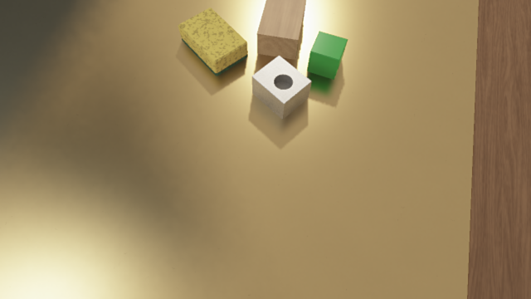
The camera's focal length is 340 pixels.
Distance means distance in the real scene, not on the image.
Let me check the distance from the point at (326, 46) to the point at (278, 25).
about 8 centimetres
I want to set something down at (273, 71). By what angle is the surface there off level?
about 0 deg
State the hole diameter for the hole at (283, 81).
about 3 centimetres
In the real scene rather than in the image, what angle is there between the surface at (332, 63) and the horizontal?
about 89 deg
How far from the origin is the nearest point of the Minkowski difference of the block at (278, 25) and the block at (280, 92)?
about 3 centimetres
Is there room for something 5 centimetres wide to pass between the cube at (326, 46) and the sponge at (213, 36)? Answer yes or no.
yes
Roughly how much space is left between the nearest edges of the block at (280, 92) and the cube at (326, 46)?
about 3 centimetres
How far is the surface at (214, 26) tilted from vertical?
about 90 deg
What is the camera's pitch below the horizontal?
about 63 deg
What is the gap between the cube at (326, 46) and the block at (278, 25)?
about 2 centimetres
